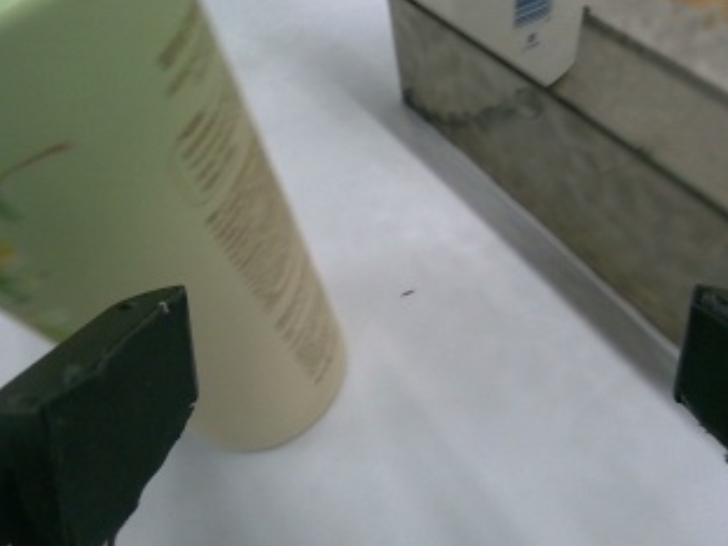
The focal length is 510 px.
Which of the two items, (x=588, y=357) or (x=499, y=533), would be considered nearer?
(x=499, y=533)

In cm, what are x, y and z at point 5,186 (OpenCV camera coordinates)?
(-5.7, -1.4, 8.3)

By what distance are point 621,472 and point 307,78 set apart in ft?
0.968

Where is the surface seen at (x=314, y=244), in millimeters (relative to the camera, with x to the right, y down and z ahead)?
(-25, -15, 269)

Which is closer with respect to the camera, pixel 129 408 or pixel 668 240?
pixel 129 408

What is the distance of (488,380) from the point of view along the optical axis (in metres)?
0.215

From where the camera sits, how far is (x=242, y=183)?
0.120 m

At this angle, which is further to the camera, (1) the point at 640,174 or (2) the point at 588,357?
(2) the point at 588,357

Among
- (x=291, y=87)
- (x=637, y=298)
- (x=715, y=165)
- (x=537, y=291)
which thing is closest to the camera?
(x=637, y=298)

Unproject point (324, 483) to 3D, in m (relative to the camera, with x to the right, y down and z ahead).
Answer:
(-0.016, 0.084, 0.203)

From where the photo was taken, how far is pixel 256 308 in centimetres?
14.4

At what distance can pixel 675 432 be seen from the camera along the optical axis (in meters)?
0.191

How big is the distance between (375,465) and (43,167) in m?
0.163

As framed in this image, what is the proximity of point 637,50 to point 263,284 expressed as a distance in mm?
297

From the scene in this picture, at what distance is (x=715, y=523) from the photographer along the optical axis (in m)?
0.173

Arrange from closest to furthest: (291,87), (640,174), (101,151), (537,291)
(101,151), (640,174), (537,291), (291,87)

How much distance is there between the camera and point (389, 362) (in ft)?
0.745

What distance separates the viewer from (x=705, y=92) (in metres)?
0.281

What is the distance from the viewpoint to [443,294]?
241 millimetres

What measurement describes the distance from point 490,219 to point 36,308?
20.5 cm

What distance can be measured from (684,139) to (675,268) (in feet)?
0.417

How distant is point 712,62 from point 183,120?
0.311 metres

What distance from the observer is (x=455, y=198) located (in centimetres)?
27.1
